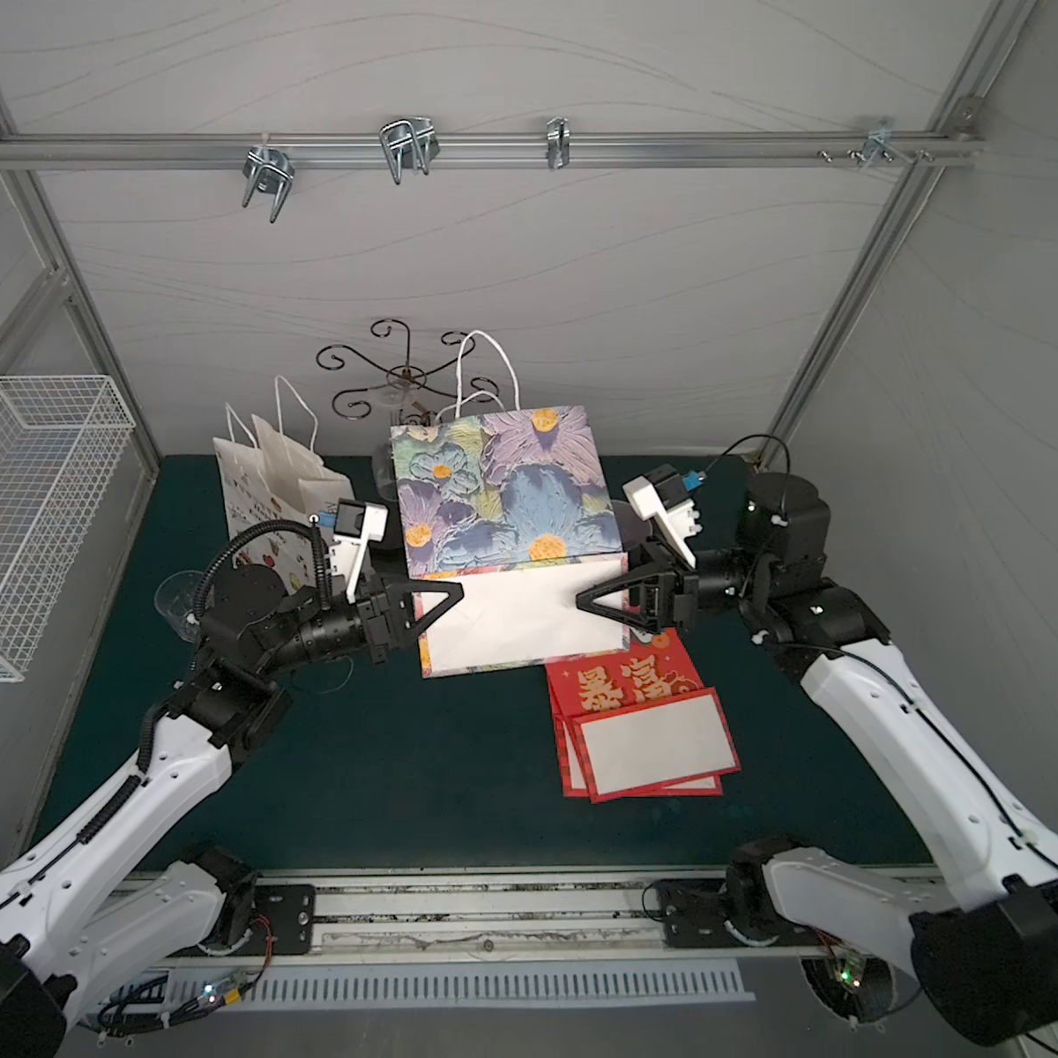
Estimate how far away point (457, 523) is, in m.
0.631
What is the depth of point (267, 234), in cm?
93.9
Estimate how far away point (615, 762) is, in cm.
85.7
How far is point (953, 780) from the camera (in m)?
0.439
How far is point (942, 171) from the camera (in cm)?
84.8
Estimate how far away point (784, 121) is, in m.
0.819
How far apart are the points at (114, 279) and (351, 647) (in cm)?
74.3
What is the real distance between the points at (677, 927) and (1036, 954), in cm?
42.9
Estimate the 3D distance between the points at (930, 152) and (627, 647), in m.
0.734
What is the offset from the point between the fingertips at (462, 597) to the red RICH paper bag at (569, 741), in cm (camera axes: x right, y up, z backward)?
15.5, -22.6, -24.6
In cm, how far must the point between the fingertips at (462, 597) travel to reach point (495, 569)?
4.2
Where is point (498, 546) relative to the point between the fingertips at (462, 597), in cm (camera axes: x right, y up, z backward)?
3.5, 5.0, 0.2
